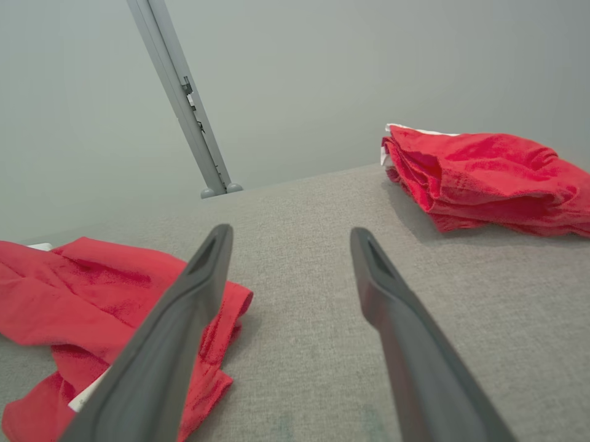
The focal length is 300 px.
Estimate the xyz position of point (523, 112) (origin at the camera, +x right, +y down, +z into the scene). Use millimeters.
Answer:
(499, -238, 639)

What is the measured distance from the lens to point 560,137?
66.6 centimetres

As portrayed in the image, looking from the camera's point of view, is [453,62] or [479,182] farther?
[453,62]

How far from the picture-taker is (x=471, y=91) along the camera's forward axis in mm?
623

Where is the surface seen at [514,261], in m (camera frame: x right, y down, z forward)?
(0.165, 0.030, 0.224)

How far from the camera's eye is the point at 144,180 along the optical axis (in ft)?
2.490

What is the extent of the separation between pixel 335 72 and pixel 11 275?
602 millimetres

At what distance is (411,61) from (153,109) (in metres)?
0.557

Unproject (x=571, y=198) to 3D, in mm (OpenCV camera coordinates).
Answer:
(198, -16, 208)

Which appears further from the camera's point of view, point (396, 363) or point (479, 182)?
point (479, 182)

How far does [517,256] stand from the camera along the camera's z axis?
0.744 feet

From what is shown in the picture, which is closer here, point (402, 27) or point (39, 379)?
point (39, 379)

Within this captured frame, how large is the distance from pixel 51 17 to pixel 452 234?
2.606ft

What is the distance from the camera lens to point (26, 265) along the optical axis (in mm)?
276

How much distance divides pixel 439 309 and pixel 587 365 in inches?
3.15

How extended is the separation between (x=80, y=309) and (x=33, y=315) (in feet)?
0.136

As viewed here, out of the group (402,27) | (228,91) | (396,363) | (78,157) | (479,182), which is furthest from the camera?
(78,157)

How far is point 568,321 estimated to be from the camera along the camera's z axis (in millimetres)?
179

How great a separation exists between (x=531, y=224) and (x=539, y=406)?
0.443 ft

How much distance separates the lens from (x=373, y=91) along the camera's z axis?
0.630 meters

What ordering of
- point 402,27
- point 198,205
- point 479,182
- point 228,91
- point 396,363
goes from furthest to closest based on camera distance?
point 228,91
point 402,27
point 198,205
point 479,182
point 396,363

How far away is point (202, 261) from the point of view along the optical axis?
0.090m

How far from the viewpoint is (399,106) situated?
646 mm
